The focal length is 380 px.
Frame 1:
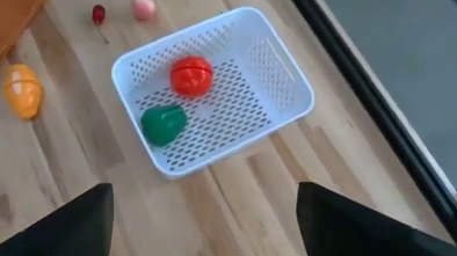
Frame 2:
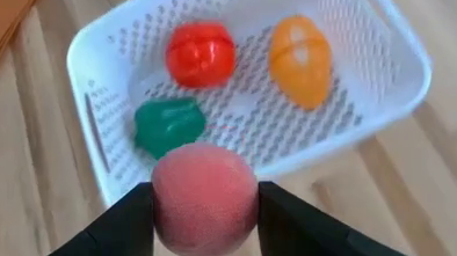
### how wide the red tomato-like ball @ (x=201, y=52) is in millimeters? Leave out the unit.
52

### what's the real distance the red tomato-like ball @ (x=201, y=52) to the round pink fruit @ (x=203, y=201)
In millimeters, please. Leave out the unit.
196

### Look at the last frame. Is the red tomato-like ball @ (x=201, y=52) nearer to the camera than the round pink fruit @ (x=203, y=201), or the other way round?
round pink fruit

